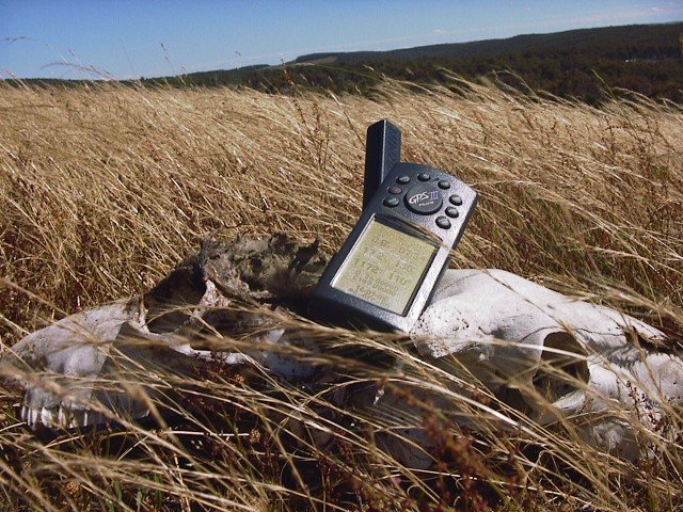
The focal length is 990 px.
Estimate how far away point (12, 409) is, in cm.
64.3
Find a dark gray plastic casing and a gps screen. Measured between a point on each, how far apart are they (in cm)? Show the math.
Dark gray plastic casing: at (406, 224), depth: about 64.3 cm
Gps screen: at (385, 267), depth: about 62.5 cm
Gap across the image: about 3.1 cm
Depth gap = 64.3 - 62.5 = 1.8 cm
Straight-line distance = sqrt(gap across the image^2 + depth gap^2) = sqrt(3.1^2 + 1.8^2) = 3.6 cm
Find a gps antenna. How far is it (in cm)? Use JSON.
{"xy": [380, 156], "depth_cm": 70.9}
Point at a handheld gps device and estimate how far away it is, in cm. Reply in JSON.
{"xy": [393, 240], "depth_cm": 64.1}
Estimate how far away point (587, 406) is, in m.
0.60
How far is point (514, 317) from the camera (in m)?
0.62
